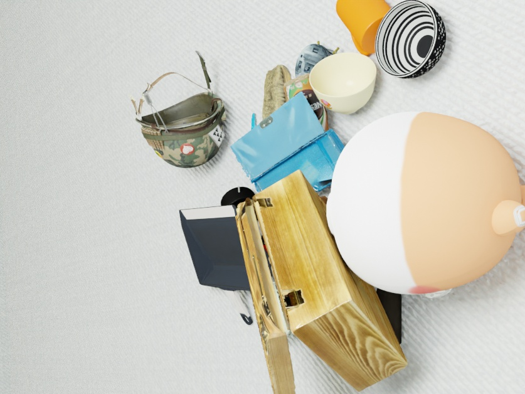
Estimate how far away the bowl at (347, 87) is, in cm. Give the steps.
Endpoints: (309, 80), (376, 80)
Real size ~ 12.0 cm
Size in pixels = 376 - 309 = 67 px
Focal length ~ 580 px
Distance from the camera = focal length * real size / size in pixels = 580 * 12.0 / 67 = 103.9 cm
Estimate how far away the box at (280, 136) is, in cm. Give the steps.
Endpoints: (266, 117), (319, 191)
Real size ~ 17.3 cm
Size in pixels = sqrt((319 - 266)**2 + (191 - 117)**2) = 91 px
Distance from the camera = focal length * real size / size in pixels = 580 * 17.3 / 91 = 110.3 cm
